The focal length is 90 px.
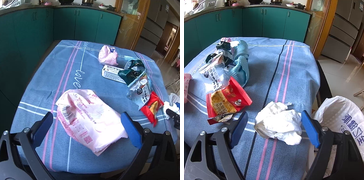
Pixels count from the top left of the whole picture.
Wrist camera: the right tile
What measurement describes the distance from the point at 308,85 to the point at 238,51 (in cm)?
18.7

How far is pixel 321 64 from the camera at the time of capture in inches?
48.31

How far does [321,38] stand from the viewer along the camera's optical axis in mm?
926

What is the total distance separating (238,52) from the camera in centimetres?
17.8

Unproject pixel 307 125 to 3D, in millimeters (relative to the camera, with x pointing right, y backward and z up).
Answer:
(39, -90, -43)

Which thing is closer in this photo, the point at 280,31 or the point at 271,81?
the point at 271,81

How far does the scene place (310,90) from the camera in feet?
0.621

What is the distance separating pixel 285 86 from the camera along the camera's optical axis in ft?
0.636

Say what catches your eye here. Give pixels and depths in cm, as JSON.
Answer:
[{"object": "crumpled white tissue", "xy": [280, 124], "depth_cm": 9.8}, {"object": "red snack packet", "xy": [228, 99], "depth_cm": 13.2}]

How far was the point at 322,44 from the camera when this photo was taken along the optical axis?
3.369ft

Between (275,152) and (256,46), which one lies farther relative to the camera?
(256,46)

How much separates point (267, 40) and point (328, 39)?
4.750ft

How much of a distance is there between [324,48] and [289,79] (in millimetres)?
1630

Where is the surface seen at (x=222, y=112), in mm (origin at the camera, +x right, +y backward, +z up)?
(-94, -130, -40)

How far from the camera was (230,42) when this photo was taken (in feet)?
0.634

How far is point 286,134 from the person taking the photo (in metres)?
0.098

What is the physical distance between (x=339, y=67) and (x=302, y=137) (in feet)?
5.938
